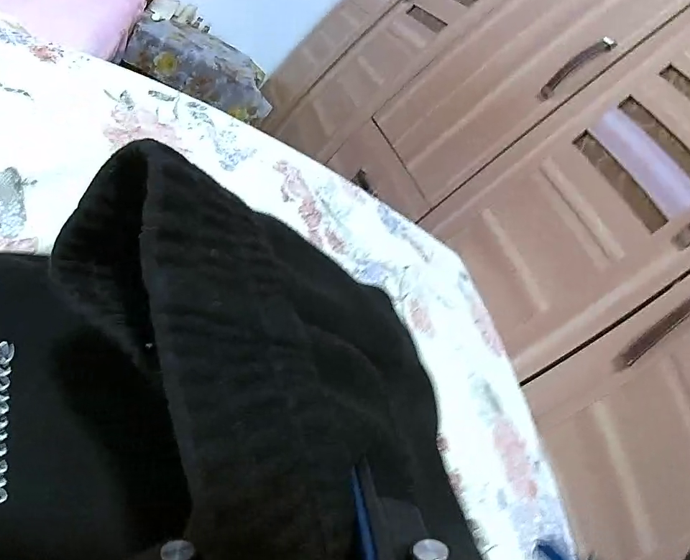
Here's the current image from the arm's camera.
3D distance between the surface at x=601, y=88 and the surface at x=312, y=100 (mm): 970
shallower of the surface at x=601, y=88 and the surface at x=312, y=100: surface at x=601, y=88
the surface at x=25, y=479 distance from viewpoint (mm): 112
